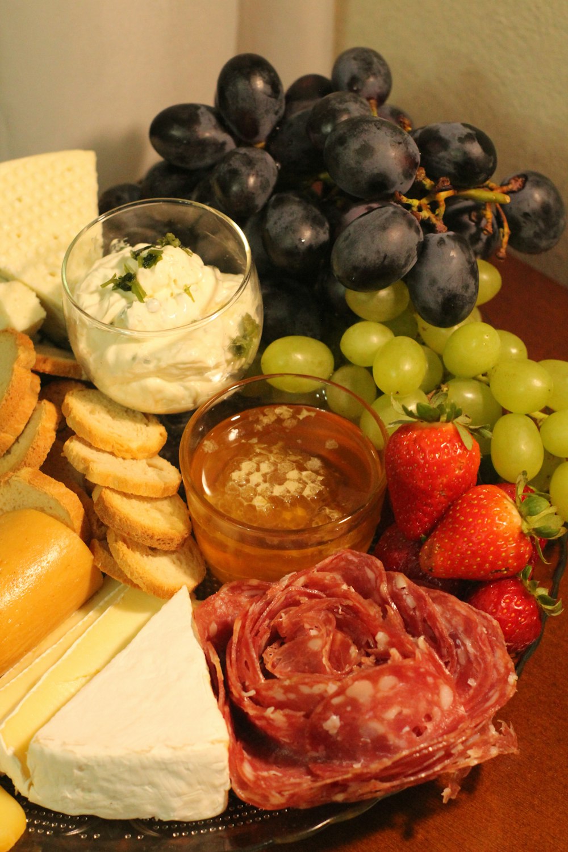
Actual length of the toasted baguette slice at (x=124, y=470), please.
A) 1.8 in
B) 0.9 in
A

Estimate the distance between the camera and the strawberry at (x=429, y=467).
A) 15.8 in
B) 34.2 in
A

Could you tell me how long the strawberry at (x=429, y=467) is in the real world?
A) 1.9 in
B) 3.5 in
A

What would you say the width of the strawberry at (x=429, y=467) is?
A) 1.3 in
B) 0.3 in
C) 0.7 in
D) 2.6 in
A

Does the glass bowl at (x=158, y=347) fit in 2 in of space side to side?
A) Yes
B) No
B

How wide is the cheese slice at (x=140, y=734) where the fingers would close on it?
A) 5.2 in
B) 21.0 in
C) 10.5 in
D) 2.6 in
D

